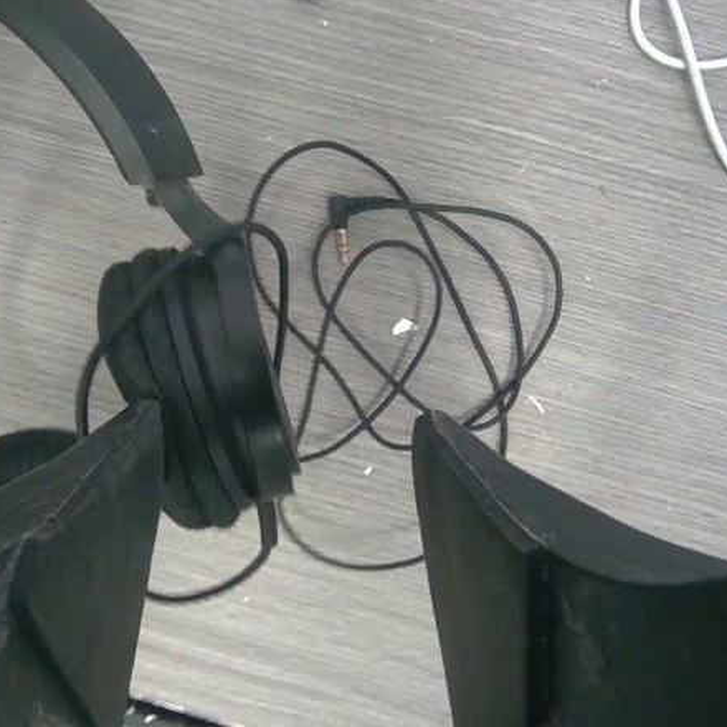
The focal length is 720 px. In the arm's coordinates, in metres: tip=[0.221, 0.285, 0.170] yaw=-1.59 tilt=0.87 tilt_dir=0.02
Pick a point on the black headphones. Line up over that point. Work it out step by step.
Black headphones: at (180, 347)
Where the gripper would land: (289, 422)
Error right in the picture ~ -0.022 m
Error up in the picture ~ 0.016 m
Picture right, in the arm's axes = (cos(yaw), sin(yaw)) = (cos(-1.59), sin(-1.59)) = (-0.019, -1.000)
Picture up, in the arm's axes = (-sin(yaw), cos(yaw)) = (1.000, -0.019)
Move = error right * picture right + error up * picture up = -0.022 * (-0.019, -1.000) + 0.016 * (1.000, -0.019) = (0.016, 0.022) m
Target = tip + move = (0.221, 0.285) + (0.016, 0.022) = (0.237, 0.307) m
Length of the move = sqrt(0.016**2 + 0.022**2) = 0.027 m
Lined up to begin with (within 0.02 m)? 0.027 >= 0.02, so no
